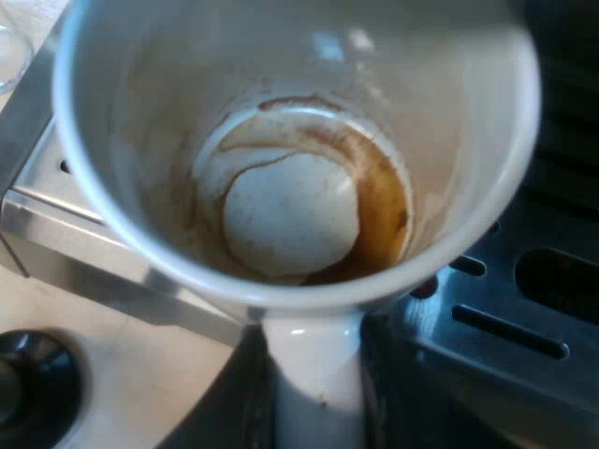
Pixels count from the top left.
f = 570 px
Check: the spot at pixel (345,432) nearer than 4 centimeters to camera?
Nope
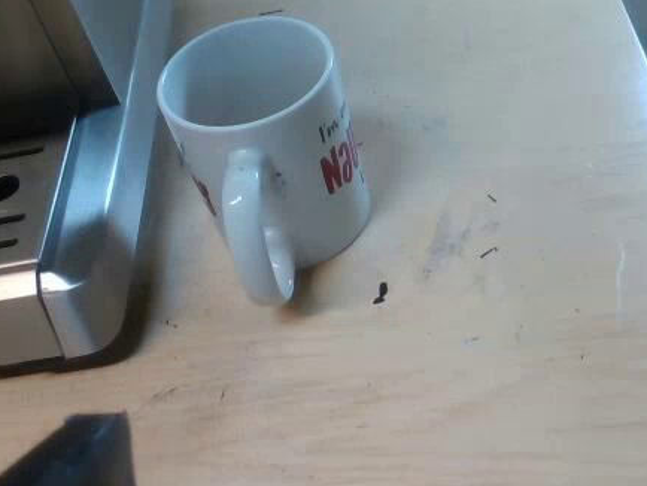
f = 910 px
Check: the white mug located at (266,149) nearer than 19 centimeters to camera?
Nope
